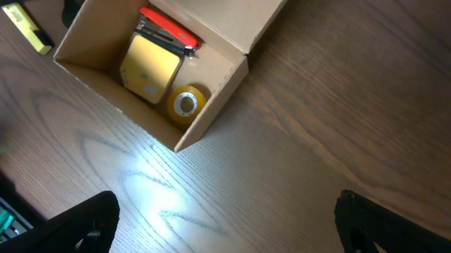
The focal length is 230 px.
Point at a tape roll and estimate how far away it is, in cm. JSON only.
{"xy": [187, 92], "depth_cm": 33.3}
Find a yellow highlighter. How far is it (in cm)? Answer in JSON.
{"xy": [32, 31], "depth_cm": 36.7}
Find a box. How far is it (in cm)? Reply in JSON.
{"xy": [229, 22], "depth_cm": 23.8}
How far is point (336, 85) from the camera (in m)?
0.322
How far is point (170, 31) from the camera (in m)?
0.327
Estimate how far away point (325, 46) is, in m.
0.321
